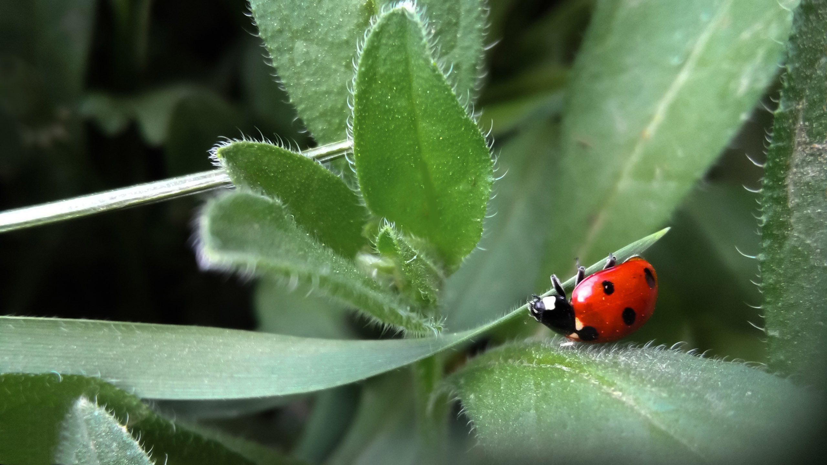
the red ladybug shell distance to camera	4.0cm
